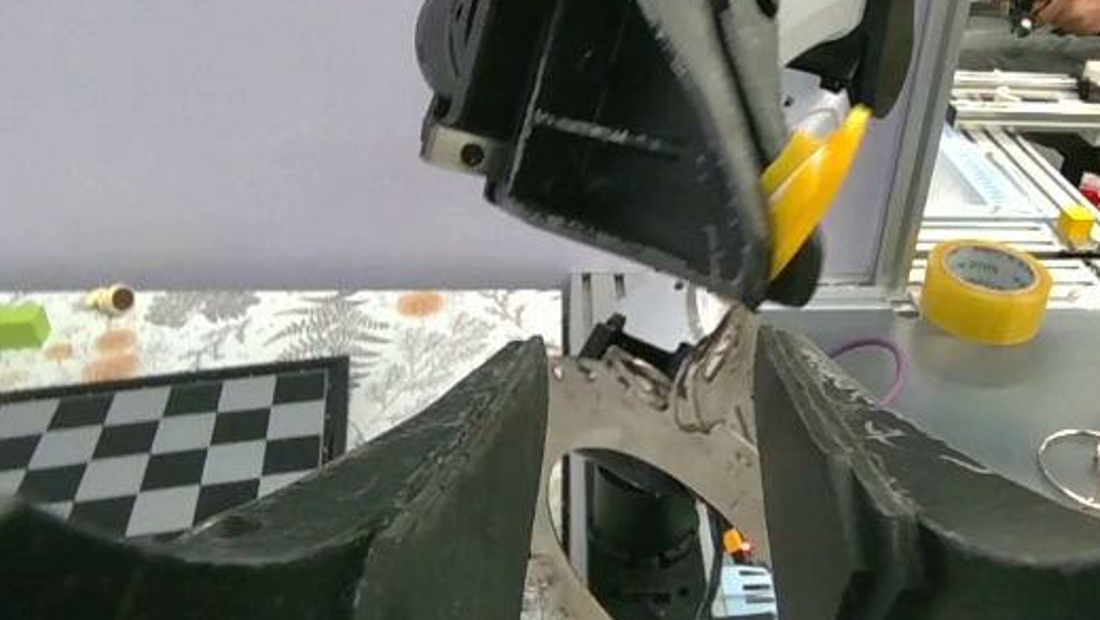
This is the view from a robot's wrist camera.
**Question:** Between the tape roll at [988, 284] and the yellow key tag at [802, 195], which has the larger pixel column number, counting from the image's left edge: the tape roll at [988, 284] or the yellow key tag at [802, 195]?
(A) the yellow key tag (B) the tape roll
**Answer:** B

**Question:** Would pushing the yellow key tag at [802, 195] to the left, as seen from the camera, move it toward the tape roll at [988, 284]?
(A) yes (B) no
**Answer:** B

**Question:** Starting at the camera, which would the arm touch after the shorter straight move, the yellow key tag at [802, 195] or the tape roll at [988, 284]?
(A) the tape roll (B) the yellow key tag
**Answer:** B

